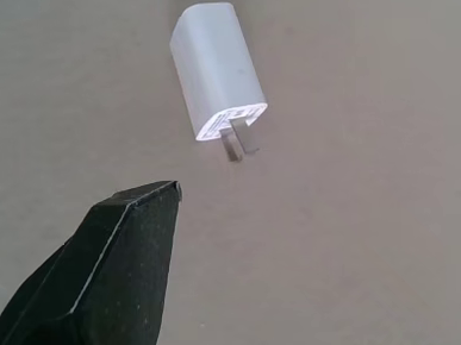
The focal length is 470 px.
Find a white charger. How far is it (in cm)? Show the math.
Pixel: (223, 93)
Edges: (197, 4), (235, 136)
Apparent size = √((235 - 197)² + (136 - 4)²) = 137 px
Actual size ≈ 5.9 cm
Depth = focal length · actual size / apparent size = 470 · 5.9 / 137 = 20.2 cm
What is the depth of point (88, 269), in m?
0.064
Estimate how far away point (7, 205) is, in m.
0.174
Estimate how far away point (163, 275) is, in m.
0.092
